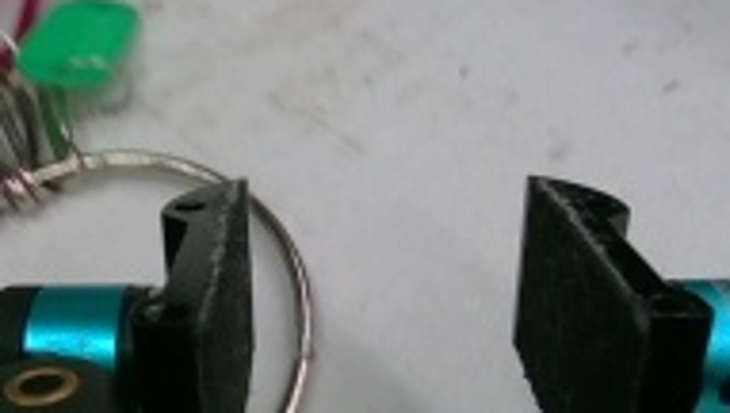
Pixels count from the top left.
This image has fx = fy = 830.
<question>So how far away from us is pixel (682, 391) in this picture in m? Return JSON.</question>
<answer>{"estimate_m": 0.078}</answer>
<question>So how far away from us is pixel (330, 1) in this picture in m? Return JSON.</question>
<answer>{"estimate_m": 0.212}</answer>
<question>What's the distance to pixel (300, 17) from the camera position in m? Return JSON.</question>
<answer>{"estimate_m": 0.208}</answer>
